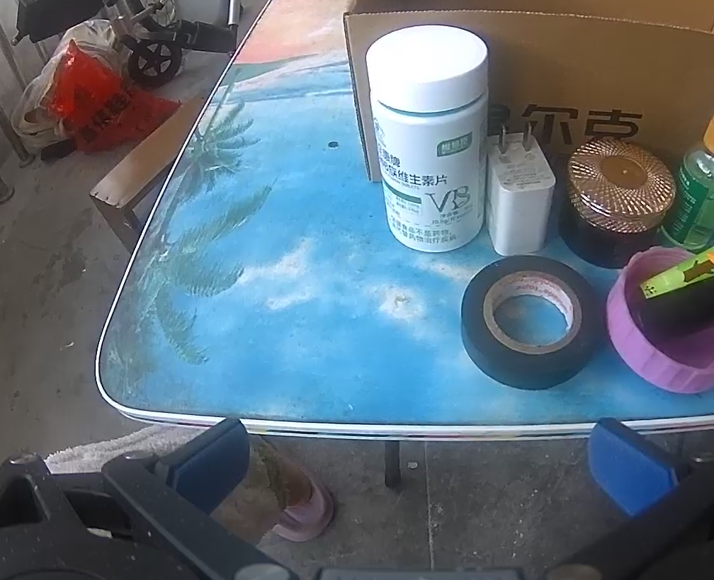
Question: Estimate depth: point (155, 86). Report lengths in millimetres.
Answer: 1443

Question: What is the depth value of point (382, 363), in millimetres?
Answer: 252

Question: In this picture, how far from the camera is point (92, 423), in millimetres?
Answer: 829

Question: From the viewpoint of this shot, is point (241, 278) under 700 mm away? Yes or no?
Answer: Yes

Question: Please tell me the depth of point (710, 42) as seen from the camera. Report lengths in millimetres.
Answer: 201

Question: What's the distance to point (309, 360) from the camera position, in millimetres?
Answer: 259

